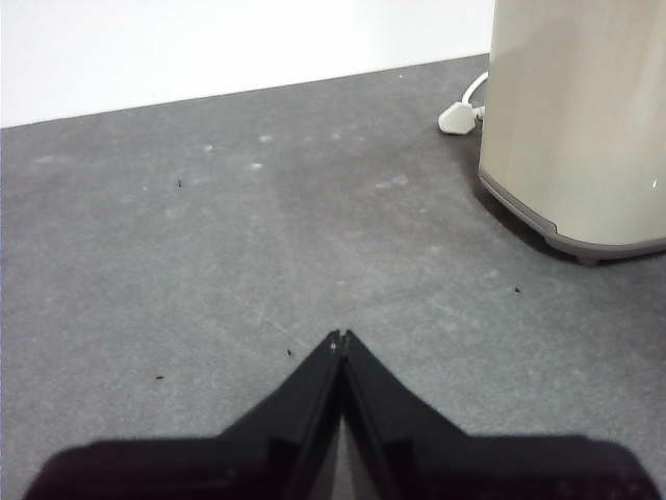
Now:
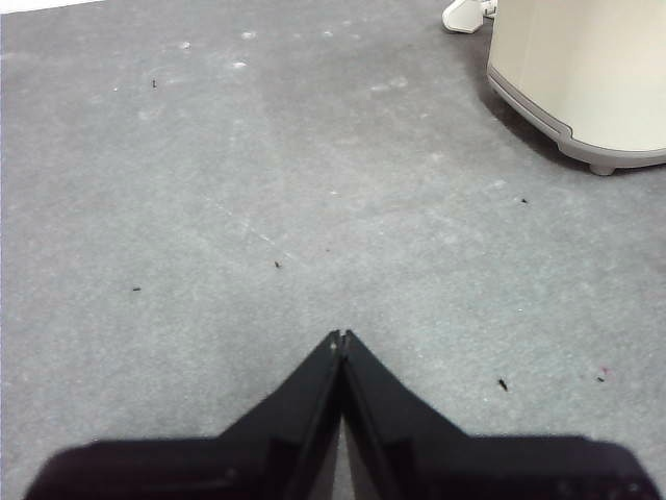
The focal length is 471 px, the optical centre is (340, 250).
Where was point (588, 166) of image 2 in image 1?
[574, 257]
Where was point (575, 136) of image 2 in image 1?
[560, 232]
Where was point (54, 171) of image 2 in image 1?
[88, 265]
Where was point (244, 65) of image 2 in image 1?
[261, 165]
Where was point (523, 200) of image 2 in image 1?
[516, 289]
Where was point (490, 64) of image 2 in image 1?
[480, 164]
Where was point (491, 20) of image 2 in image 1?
[481, 123]
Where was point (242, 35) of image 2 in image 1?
[260, 139]
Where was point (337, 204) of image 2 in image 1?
[345, 294]
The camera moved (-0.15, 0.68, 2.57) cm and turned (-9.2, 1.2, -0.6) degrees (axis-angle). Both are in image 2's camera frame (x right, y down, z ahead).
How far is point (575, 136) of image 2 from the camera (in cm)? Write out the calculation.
Match in image 1: (560, 232)
Lens distortion: small
Corrected for the turn = (560, 232) rotated by (9.2, -1.2, 0.6) degrees = (553, 158)
Disparity in x = 553 - 575 = -22 px
Pixels from centre = 553 - 340 = 213 px
Depth = (focal length × move right - pixels from centre × move ahead) / disparity = (471 × (-0.15) - 213 × 2.57) / (-22) = (-70.65 - 547.41) / (-22) = -618.06 / (-22) = 28.1 cm
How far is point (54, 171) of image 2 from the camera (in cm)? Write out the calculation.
Match in image 1: (88, 265)
Lens distortion: small
Corrected for the turn = (88, 265) rotated by (9.2, -1.2, 0.6) degrees = (73, 186)
Disparity in x = 73 - 54 = 19 px
Pixels from centre = 73 - 340 = -267 px
Depth = (focal length × move right - pixels from centre × move ahead) / disparity = (471 × (-0.15) - (-267) × 2.57) / 19 = (-70.65 - (-686.19)) / 19 = 615.54 / 19 = 32.4 cm
